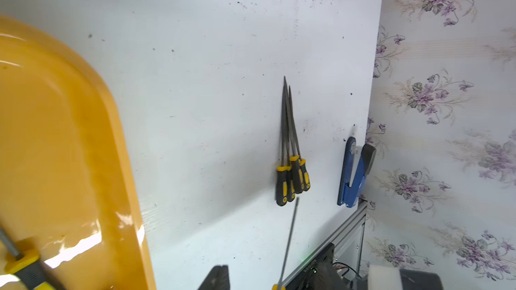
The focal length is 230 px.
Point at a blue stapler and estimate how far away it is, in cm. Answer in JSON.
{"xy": [358, 158], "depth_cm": 54.0}
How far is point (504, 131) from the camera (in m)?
0.501
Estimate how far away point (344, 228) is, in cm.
63.8
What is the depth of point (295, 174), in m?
0.378
